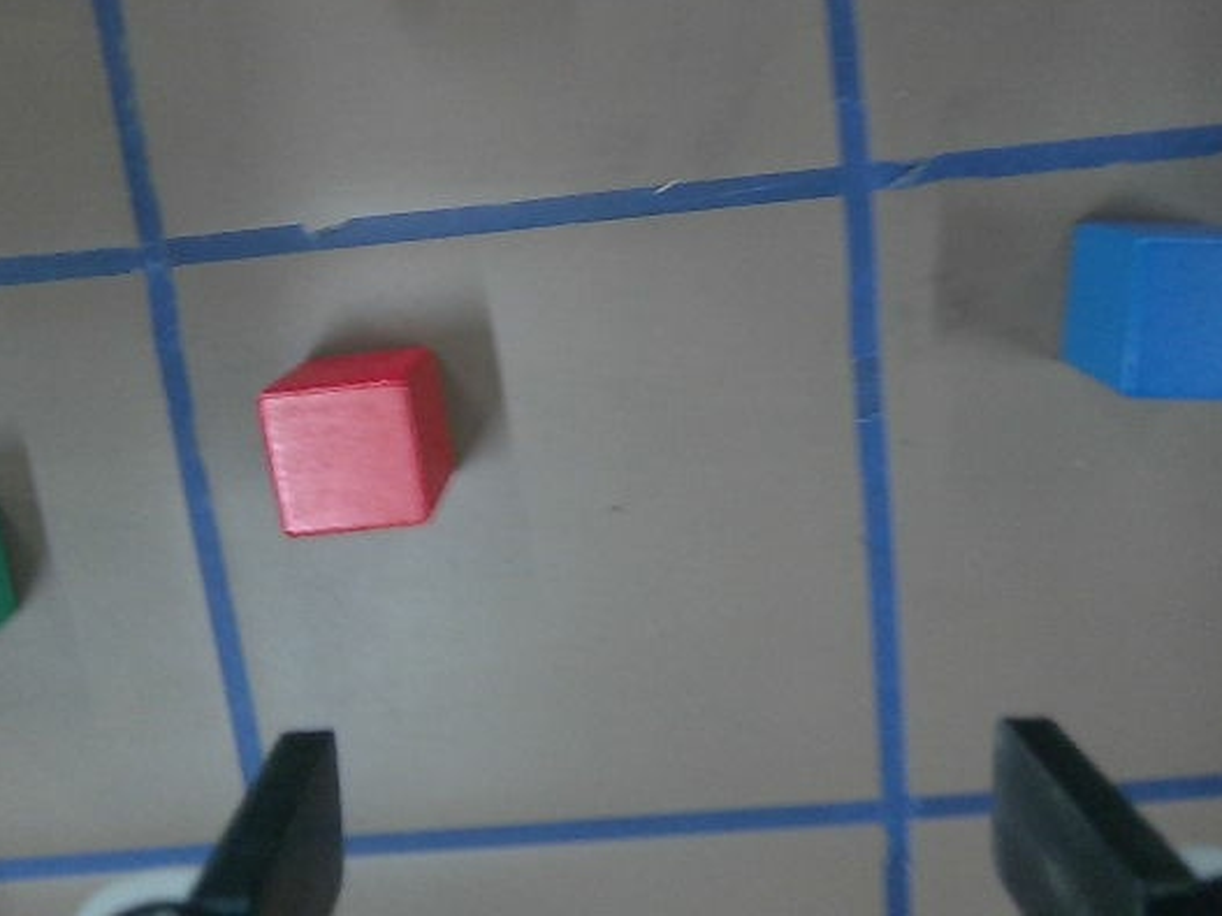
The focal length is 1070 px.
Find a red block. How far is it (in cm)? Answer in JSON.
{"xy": [355, 430], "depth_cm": 33.5}
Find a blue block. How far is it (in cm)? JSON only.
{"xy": [1186, 311], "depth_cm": 31.7}
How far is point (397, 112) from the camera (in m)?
0.364
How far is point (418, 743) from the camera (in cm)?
41.3
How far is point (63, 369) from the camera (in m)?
0.388
